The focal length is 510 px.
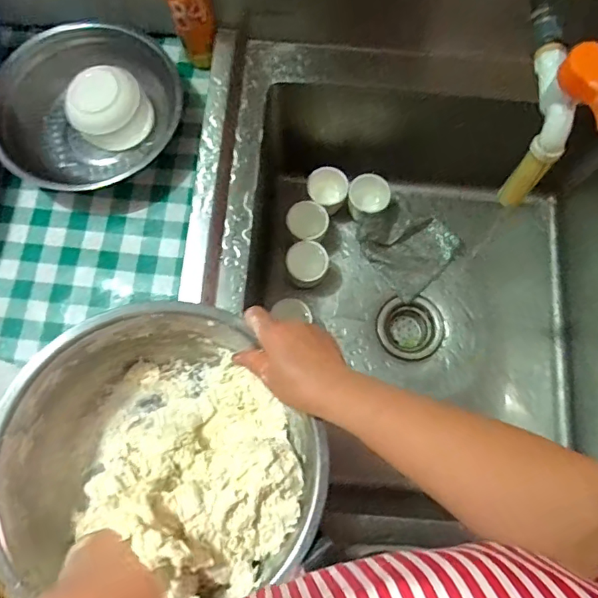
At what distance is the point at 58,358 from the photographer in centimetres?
44.8

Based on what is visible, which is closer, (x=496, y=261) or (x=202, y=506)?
(x=202, y=506)

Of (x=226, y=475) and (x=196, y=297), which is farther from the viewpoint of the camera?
(x=196, y=297)

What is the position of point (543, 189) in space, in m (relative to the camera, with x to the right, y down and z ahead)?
(0.458, -0.205, 0.950)

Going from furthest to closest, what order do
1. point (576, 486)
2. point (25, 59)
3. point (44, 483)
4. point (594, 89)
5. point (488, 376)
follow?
1. point (488, 376)
2. point (25, 59)
3. point (44, 483)
4. point (594, 89)
5. point (576, 486)

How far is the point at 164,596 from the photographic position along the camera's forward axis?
14.81 inches

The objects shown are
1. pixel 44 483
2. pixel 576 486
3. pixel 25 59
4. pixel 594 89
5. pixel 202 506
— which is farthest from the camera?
pixel 25 59

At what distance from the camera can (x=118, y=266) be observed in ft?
2.135

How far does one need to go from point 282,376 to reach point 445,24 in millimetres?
708

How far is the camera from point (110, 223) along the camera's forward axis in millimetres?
669

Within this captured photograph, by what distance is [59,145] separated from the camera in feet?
2.325

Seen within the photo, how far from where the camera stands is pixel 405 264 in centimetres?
88.3

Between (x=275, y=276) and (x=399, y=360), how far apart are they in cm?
24.8

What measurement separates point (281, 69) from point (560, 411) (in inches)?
25.99

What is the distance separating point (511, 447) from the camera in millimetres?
344

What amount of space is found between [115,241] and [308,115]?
0.426 m

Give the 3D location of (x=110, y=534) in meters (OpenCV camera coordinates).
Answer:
(-0.148, 0.185, 0.399)

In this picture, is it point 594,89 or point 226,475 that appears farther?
point 226,475

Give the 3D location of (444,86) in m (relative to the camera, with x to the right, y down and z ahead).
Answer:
(0.259, -0.378, 0.903)

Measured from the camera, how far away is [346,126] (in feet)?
2.865

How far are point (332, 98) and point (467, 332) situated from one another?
45.2 centimetres

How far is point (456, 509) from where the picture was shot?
1.180ft

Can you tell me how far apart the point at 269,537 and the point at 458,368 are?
0.482m
